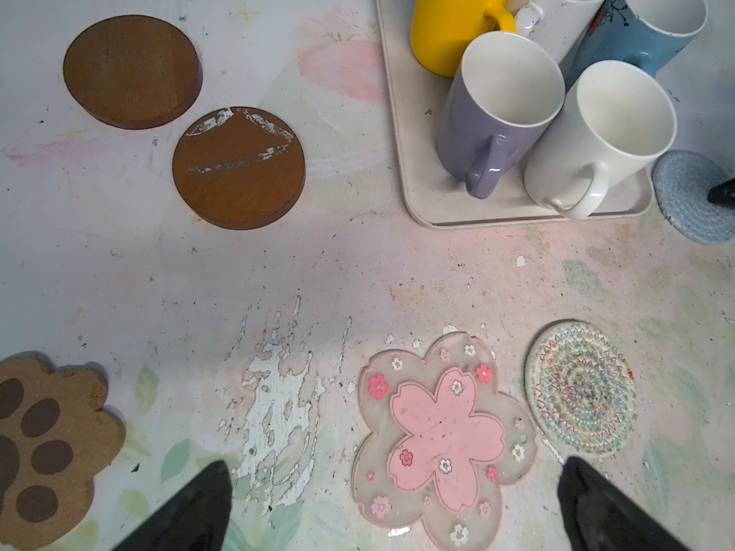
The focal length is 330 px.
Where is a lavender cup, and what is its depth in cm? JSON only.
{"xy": [514, 64], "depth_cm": 28.9}
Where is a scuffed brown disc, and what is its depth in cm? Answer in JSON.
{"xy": [132, 64], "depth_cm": 30.6}
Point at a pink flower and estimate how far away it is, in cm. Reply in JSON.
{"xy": [377, 383], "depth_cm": 27.1}
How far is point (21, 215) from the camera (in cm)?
26.9
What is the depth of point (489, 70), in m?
0.296
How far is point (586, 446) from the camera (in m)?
0.280
